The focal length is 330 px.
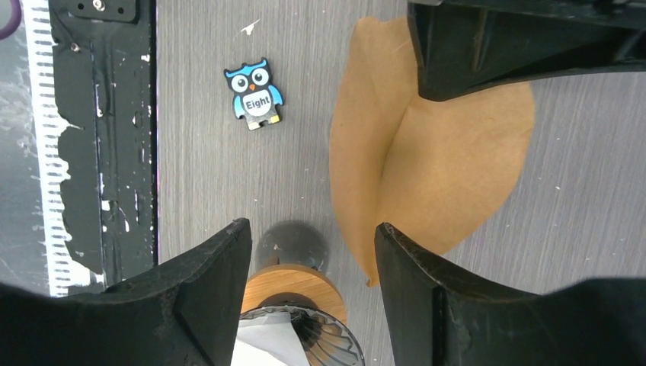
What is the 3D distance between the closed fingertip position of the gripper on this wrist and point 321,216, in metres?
0.258

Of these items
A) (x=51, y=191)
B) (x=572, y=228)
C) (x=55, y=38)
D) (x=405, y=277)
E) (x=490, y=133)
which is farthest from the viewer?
(x=572, y=228)

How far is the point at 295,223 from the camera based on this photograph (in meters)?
0.406

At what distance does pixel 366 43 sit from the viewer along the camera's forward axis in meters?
0.135

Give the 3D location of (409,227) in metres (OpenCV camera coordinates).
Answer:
(0.045, 0.020, 0.165)

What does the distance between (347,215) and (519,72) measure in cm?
9.0

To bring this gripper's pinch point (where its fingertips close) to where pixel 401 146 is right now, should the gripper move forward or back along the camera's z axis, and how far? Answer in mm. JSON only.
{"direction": "forward", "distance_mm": 31}

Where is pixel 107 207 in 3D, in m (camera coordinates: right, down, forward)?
(-0.252, 0.025, 0.391)

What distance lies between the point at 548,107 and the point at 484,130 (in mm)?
318

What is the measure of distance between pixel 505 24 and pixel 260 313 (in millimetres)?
206

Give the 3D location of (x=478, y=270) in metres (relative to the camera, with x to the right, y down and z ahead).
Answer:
(0.210, 0.109, 0.430)

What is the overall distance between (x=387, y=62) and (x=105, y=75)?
0.347 meters

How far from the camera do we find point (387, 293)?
0.399ft

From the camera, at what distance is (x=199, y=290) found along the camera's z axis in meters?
0.084

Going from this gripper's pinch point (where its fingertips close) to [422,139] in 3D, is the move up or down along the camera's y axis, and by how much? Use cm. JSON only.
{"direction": "up", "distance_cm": 4.3}

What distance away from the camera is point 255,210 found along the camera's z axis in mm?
401

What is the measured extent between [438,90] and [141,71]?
0.334 meters

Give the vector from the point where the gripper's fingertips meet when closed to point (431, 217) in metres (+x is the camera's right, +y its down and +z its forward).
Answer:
(0.057, -0.003, 0.009)

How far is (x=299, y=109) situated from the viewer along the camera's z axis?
0.378m

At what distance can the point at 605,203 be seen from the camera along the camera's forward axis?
1.368ft

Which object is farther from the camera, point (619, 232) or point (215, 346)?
point (619, 232)

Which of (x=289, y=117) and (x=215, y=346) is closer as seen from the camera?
(x=215, y=346)

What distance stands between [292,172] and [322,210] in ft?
0.192

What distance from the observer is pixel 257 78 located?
35.2 centimetres

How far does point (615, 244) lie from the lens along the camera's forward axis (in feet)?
1.410

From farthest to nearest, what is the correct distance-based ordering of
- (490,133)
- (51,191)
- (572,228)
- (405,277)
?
(572,228) → (51,191) → (490,133) → (405,277)

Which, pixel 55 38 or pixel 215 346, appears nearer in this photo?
pixel 215 346
